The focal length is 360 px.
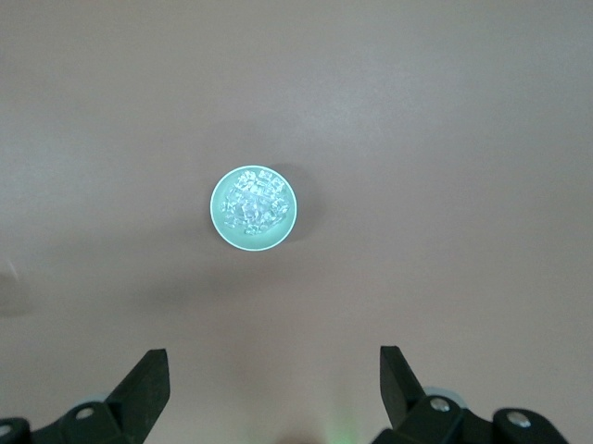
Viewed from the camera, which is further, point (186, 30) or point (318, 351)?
point (318, 351)

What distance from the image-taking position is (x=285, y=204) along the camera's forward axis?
58.0cm

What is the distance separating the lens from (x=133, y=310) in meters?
0.644

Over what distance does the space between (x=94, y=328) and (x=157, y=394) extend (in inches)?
24.36

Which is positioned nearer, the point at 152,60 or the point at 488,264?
the point at 152,60

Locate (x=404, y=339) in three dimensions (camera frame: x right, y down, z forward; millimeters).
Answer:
(195, 215, 658)

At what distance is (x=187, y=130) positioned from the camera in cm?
58.6

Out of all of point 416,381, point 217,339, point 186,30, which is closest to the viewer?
point 416,381

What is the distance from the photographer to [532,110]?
0.581 m

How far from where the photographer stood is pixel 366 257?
0.627 m

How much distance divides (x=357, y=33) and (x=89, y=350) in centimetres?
72.4

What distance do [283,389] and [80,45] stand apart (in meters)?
0.685

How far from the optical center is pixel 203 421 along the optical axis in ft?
2.261

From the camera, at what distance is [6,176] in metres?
0.597

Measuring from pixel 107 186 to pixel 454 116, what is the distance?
589 mm

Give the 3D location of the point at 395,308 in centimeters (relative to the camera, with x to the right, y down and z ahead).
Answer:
(17.4, 15.4, 64.6)

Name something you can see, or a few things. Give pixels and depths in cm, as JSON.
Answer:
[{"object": "ice", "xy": [255, 203], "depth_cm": 58.3}, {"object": "pale green bowl", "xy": [223, 227], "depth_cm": 57.9}]

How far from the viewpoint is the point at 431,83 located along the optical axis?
573 millimetres
